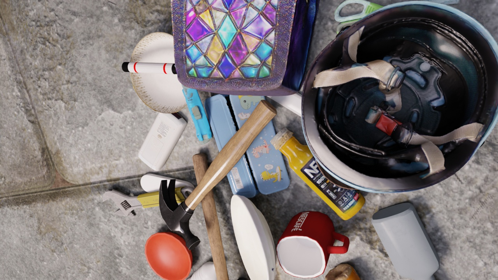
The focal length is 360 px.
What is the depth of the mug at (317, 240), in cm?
62.7
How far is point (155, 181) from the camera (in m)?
0.77
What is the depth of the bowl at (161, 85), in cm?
67.3
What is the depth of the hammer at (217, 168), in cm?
64.9
